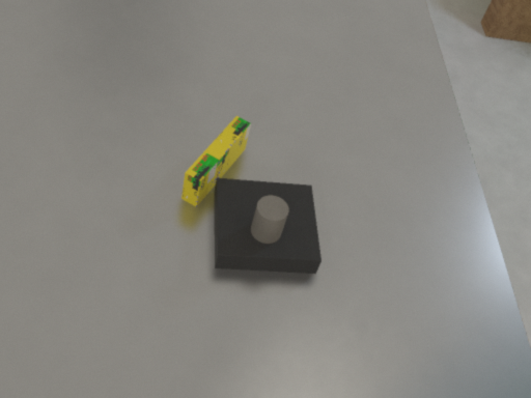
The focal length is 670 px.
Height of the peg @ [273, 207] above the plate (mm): 40 millimeters
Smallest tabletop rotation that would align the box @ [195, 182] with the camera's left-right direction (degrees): 62°
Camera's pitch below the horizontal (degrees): 49°
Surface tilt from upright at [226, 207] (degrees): 90°
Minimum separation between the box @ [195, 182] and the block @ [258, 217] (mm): 4 millimeters
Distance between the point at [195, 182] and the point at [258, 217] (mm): 88 millimeters
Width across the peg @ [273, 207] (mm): 34 millimeters
